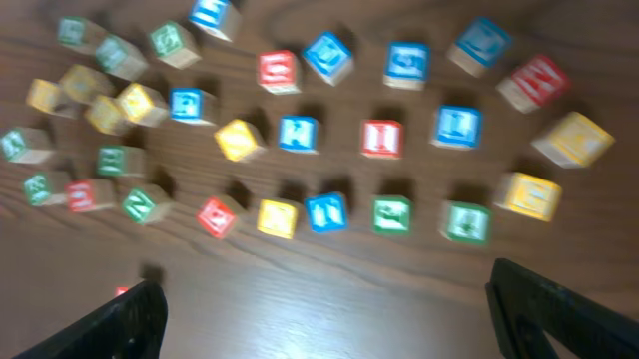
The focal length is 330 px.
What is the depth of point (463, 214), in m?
0.266
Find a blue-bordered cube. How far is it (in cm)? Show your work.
Location: (457, 124)
Opposite edges: (436, 124), (480, 130)
Apparent span = √((480 − 436)² + (130 − 124)²) = 44 px
Actual span ≈ 3.5 cm
Depth = focal length × actual span / apparent span = 330 × 3.5 / 44 = 26.2 cm
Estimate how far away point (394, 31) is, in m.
0.306
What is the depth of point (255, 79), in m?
0.333
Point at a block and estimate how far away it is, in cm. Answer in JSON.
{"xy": [577, 141], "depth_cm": 25.0}
